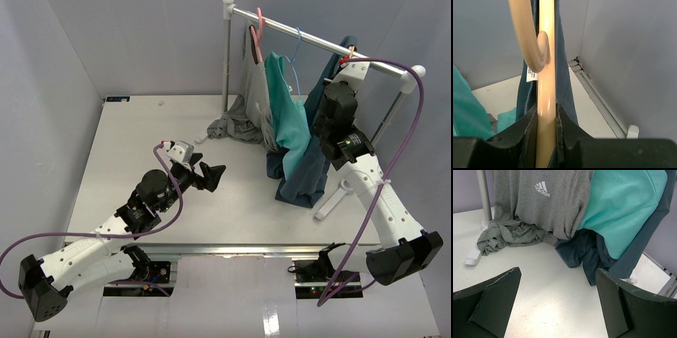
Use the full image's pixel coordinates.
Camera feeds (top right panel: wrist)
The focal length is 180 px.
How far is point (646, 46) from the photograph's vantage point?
43.1 centimetres

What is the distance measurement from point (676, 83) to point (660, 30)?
118 millimetres

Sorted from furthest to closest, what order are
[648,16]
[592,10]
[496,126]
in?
[592,10], [496,126], [648,16]

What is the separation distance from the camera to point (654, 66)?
1.402 ft

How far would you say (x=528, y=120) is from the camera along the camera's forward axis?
0.344 ft

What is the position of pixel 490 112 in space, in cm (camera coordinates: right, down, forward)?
(-24.8, 9.4, 57.0)

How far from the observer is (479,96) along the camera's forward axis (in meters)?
0.605

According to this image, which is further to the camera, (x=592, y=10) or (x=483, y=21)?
(x=592, y=10)

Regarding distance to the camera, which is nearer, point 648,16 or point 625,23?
point 648,16

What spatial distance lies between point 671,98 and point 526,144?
429 mm

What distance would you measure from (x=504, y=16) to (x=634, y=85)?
414 mm

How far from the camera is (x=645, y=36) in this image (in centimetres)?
42.6

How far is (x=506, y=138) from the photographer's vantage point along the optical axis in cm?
7.5

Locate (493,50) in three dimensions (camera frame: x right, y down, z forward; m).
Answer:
(-0.228, -0.106, 0.554)

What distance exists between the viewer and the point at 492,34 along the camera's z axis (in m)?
0.513

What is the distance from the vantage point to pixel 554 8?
0.136 metres

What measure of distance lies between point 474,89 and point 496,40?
22.1cm
